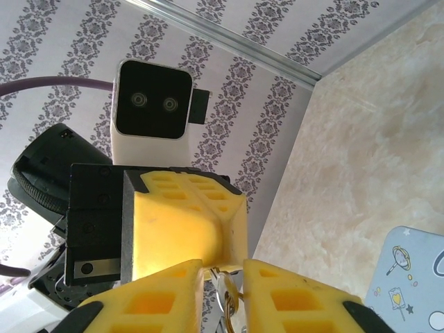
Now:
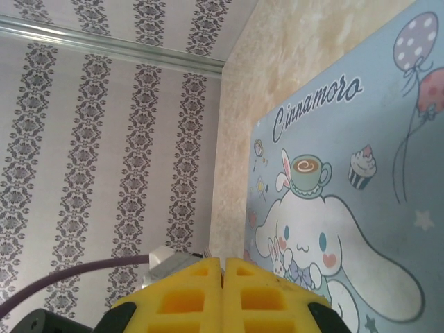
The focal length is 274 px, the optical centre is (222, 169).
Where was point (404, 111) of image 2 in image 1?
out of view
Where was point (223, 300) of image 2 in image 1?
on the gripper
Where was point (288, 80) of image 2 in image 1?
[415, 134]
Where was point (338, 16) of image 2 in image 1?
out of view
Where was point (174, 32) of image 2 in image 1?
[283, 36]
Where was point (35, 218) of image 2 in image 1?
hidden
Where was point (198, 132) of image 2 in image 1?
[273, 136]
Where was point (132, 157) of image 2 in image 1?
[207, 143]
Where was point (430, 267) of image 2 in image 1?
out of view
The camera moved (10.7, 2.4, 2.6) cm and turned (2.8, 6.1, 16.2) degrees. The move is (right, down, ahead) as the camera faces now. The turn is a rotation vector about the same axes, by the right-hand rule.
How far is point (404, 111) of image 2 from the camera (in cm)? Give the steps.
In image 1: out of view, so can't triangulate
Depth ≈ 8.6 cm
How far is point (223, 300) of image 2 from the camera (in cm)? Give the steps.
In image 1: it moves with the camera, so can't triangulate
Depth ≈ 6.5 cm
